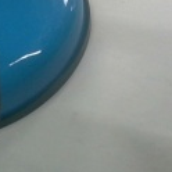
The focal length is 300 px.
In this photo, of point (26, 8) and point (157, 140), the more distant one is point (26, 8).
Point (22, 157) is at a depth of 13.9 cm.
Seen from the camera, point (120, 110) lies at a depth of 14.6 cm.
